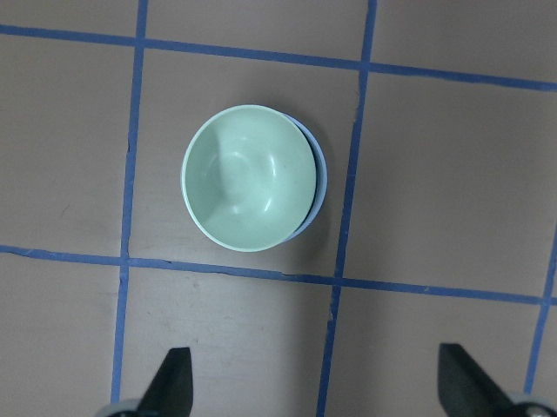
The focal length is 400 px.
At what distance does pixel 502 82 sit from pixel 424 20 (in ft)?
0.36

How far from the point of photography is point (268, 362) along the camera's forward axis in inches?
18.48

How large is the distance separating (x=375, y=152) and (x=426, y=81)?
0.09 metres

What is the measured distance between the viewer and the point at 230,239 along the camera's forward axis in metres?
0.39

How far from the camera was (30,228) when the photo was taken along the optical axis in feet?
1.48

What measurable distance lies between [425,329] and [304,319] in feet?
0.46

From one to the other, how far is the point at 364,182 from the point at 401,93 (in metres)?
0.10

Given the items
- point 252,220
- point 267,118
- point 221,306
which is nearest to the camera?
point 267,118

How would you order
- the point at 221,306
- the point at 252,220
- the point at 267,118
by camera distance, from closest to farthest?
1. the point at 267,118
2. the point at 252,220
3. the point at 221,306

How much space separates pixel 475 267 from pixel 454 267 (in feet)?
0.08

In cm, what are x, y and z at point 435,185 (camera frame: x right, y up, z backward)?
(17.2, 2.7, -44.9)

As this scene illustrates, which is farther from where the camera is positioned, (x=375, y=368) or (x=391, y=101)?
(x=375, y=368)

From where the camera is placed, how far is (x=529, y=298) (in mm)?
463

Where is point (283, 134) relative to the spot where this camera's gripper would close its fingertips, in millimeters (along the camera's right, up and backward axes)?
(-10, 133, -241)

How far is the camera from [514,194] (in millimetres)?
450

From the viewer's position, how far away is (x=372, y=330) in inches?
18.34

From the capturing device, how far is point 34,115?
43.8 cm

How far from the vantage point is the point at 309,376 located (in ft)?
1.55

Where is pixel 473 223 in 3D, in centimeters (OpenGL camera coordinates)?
(21.6, -1.5, -45.4)

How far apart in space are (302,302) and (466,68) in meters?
0.32

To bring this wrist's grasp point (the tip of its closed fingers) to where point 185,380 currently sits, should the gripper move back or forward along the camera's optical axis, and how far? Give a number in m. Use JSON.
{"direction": "back", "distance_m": 0.023}

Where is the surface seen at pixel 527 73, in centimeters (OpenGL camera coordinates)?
(26.8, 14.9, -43.7)

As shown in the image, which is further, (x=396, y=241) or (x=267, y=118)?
(x=396, y=241)

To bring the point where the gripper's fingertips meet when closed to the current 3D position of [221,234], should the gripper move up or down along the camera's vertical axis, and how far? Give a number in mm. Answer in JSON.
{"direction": "up", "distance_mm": 33}

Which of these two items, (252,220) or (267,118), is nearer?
(267,118)

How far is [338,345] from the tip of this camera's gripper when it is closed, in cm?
32.7

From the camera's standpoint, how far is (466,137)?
443 mm
